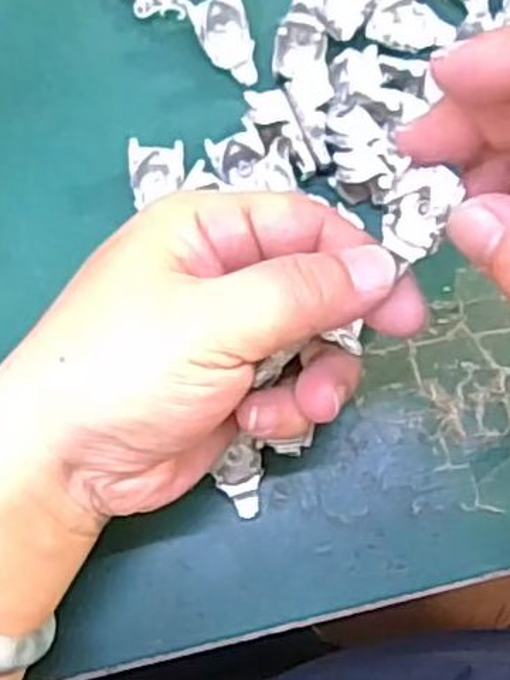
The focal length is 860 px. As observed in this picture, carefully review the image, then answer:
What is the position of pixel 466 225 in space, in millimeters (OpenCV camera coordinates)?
(50, -26, 204)

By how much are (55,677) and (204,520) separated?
2.71 inches

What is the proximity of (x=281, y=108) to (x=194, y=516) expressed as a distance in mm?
138

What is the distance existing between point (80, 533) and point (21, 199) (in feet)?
0.441

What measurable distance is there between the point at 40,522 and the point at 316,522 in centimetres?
9.5

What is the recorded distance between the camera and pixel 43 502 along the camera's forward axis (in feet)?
0.709

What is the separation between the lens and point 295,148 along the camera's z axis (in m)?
0.297

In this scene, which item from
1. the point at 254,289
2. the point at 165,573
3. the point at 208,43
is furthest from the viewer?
the point at 208,43

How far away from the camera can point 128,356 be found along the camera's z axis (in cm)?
20.3

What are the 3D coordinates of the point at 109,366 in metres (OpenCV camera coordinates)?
(-0.034, 0.007, 0.204)

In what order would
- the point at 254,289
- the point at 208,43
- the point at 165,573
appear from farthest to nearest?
the point at 208,43 → the point at 165,573 → the point at 254,289

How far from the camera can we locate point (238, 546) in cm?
27.4

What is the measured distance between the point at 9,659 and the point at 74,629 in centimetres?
5.2

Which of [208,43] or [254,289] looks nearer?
[254,289]

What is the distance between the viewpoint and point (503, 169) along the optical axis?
220 mm

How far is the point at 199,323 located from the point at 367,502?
4.15 inches

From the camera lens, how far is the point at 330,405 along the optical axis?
0.751ft

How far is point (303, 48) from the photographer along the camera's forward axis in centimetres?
31.1

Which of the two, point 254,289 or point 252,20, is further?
point 252,20

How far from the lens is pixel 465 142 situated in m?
0.213

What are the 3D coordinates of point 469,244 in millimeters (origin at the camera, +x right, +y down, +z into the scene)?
(51, -22, 205)

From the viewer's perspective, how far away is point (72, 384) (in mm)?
206

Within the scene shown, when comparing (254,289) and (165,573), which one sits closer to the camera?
(254,289)
